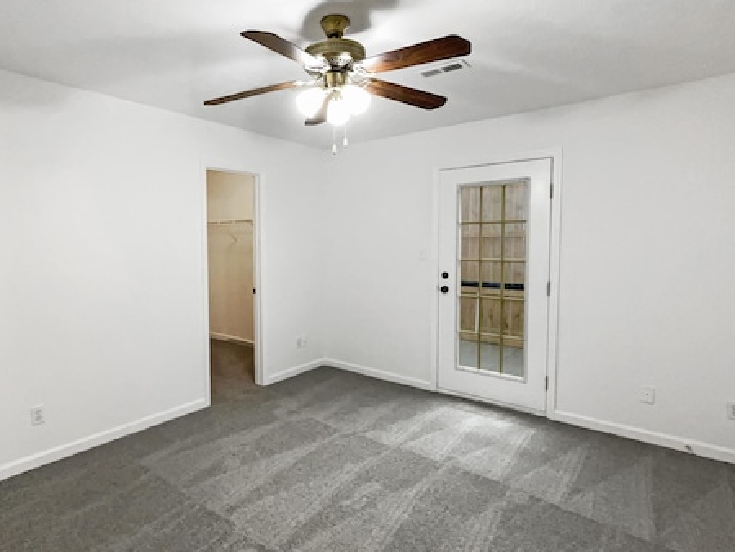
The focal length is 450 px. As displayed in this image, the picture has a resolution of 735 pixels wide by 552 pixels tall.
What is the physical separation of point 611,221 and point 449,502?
2.23 metres

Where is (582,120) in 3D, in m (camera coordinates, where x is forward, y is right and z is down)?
(3.47, 1.53, -1.14)

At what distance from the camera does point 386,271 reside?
14.8 ft

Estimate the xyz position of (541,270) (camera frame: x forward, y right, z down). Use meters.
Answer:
(3.72, 1.32, -0.05)

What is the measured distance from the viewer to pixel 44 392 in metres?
2.65

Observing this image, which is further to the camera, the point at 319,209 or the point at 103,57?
the point at 319,209

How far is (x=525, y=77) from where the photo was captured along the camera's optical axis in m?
2.89

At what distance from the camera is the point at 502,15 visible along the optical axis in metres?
2.07

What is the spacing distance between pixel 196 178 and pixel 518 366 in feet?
9.97

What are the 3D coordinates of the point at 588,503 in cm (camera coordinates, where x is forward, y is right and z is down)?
(262, 114, 120)

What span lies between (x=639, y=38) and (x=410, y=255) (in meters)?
2.39

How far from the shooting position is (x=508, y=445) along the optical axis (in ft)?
10.8

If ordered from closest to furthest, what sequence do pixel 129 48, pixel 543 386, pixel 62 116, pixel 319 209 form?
pixel 129 48 < pixel 62 116 < pixel 543 386 < pixel 319 209

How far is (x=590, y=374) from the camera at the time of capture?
359 cm

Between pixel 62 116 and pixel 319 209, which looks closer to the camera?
pixel 62 116

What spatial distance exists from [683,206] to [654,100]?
73cm

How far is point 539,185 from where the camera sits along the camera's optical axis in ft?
12.0

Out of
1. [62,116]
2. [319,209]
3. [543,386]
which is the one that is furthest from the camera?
[319,209]

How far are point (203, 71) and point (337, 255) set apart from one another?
2.59 meters

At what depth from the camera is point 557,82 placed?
301cm

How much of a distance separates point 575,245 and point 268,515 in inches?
110

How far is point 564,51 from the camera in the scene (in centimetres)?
251

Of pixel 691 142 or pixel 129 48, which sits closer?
pixel 129 48
